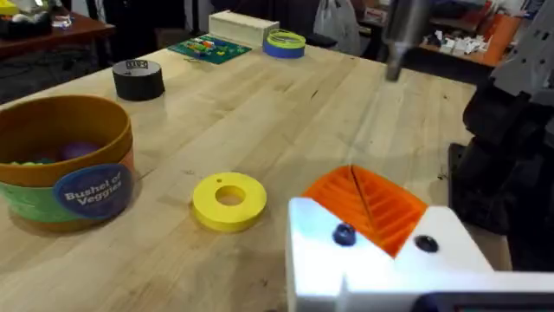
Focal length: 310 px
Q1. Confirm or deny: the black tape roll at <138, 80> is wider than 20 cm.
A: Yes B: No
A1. B

